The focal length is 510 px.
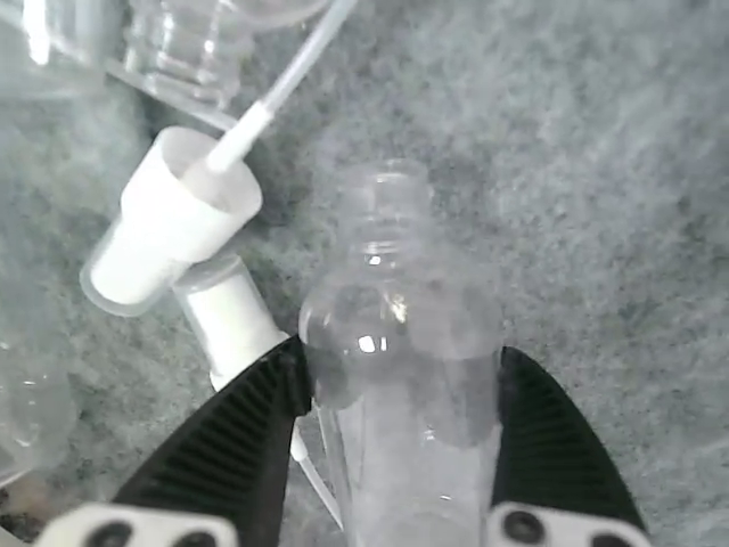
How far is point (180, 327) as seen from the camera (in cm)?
13.8

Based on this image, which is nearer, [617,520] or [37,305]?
[617,520]

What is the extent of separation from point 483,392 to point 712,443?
7.2 cm

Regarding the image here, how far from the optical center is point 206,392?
14.7cm

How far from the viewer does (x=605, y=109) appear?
0.351 feet

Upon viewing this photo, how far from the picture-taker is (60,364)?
14.5 cm

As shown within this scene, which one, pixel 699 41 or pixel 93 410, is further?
pixel 93 410

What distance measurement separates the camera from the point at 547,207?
0.117 m

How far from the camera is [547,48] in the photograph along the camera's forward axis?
0.337 ft

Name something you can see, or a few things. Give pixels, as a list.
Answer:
- capless bottle (398, 343)

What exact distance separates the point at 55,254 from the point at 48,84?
0.042 metres

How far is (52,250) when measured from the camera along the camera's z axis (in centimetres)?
12.8

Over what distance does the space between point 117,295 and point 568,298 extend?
0.105m

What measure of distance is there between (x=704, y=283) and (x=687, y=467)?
0.198 ft

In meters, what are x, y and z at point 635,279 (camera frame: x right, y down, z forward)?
(0.062, 0.001, 0.123)

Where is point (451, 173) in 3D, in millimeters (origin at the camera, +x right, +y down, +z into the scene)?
(17, -23, 115)

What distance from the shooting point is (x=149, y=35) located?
10.5cm

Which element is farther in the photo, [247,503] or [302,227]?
[302,227]
